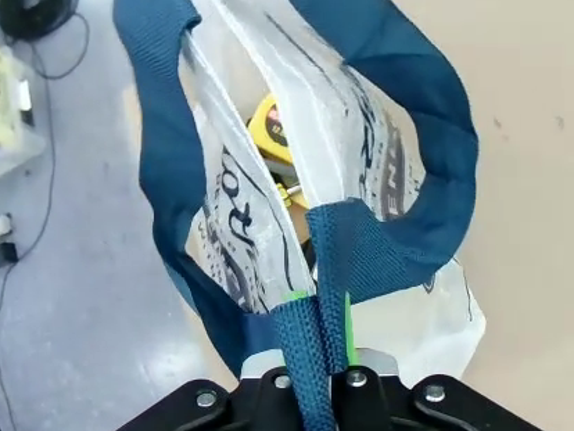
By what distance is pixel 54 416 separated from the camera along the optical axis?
4.837 ft

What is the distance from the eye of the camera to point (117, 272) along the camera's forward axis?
1457 mm

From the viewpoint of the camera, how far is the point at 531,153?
1.306ft

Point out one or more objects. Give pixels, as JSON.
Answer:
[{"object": "shopping bag", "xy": [315, 186]}]

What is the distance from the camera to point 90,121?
1.52 metres

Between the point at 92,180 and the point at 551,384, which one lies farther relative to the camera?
the point at 92,180

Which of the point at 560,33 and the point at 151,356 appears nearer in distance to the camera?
the point at 560,33

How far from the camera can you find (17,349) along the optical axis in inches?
60.03

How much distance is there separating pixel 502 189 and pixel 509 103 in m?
0.08

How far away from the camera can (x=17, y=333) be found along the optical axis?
152.9 centimetres

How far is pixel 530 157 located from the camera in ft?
1.31

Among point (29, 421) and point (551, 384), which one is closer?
point (551, 384)

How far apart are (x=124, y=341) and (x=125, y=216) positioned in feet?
1.23

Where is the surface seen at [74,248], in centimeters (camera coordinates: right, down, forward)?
(-67.8, 10.6, 149.9)

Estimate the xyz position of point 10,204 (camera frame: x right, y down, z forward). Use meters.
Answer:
(-0.969, -0.034, 1.573)

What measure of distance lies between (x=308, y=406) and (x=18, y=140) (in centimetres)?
163.2

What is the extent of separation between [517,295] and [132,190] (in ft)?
4.18

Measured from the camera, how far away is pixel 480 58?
41.4 cm
